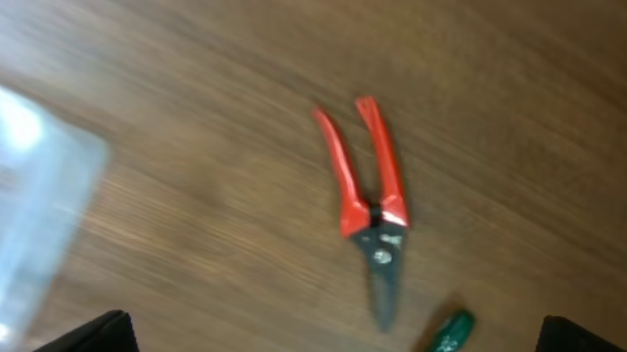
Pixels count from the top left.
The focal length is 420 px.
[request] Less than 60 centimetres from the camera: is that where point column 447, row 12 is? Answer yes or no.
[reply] yes
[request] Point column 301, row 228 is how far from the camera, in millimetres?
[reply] 312 millimetres
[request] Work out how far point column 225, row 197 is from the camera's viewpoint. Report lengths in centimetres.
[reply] 30.7 centimetres
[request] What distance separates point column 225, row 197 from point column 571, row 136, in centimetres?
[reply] 28.3 centimetres
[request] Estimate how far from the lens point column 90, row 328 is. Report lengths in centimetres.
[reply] 8.3 centimetres
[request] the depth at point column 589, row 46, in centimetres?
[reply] 33.4 centimetres
